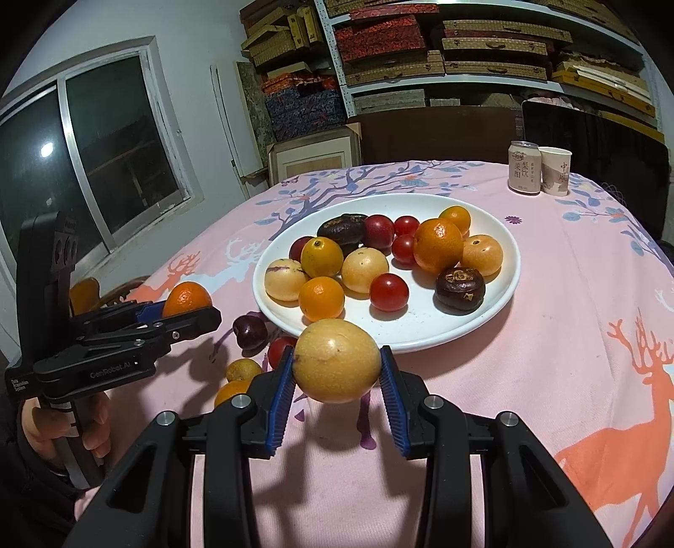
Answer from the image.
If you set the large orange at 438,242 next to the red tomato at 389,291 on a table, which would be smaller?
the red tomato
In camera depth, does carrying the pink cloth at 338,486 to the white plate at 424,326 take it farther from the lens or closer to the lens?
farther
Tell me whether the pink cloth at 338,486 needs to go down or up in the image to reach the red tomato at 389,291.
up
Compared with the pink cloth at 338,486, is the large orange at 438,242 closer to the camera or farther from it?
farther
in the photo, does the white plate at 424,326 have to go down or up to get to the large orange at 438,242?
up
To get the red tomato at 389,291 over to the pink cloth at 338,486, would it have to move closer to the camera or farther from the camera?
closer
